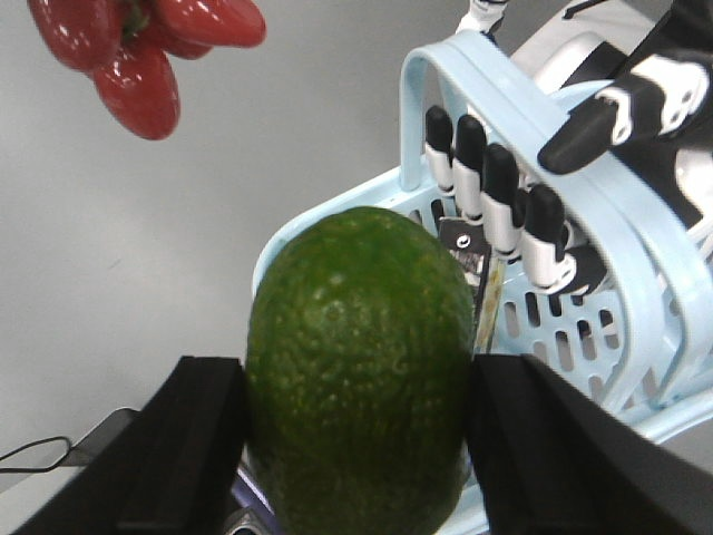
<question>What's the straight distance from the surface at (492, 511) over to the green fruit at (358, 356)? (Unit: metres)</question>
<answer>around 0.04 m</answer>
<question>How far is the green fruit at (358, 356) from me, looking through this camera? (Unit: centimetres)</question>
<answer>around 10 cm</answer>
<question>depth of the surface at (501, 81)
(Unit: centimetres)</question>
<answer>around 27 cm</answer>
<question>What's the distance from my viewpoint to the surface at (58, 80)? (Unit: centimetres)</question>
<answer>around 126 cm</answer>
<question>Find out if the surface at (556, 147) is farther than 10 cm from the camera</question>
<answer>yes</answer>
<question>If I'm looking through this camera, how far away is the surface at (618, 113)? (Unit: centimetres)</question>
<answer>around 18 cm</answer>
